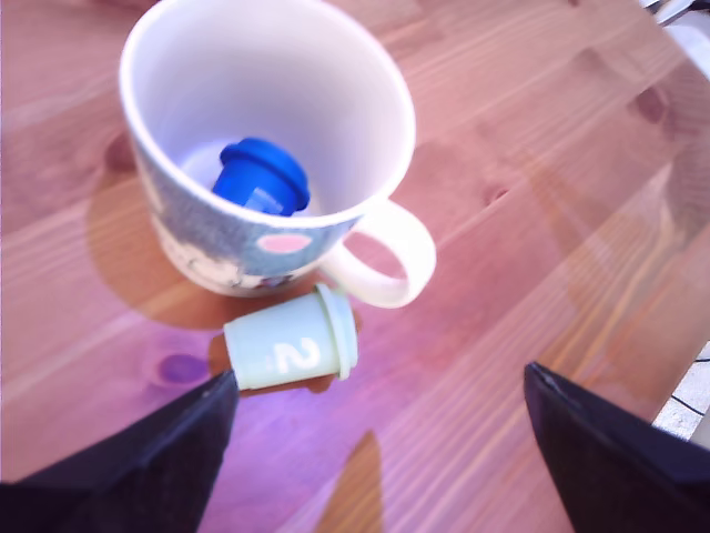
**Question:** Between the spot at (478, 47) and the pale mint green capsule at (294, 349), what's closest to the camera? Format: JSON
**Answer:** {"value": "pale mint green capsule at (294, 349)"}

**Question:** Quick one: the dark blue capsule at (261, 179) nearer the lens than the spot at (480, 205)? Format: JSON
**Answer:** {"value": true}

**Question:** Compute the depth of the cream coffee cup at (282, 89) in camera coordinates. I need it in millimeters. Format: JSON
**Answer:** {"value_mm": 186}

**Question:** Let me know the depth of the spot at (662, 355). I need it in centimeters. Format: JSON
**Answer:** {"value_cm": 26.3}

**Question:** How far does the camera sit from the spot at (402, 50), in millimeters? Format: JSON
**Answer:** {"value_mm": 279}

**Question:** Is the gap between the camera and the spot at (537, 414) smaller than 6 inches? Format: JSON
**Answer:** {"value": true}

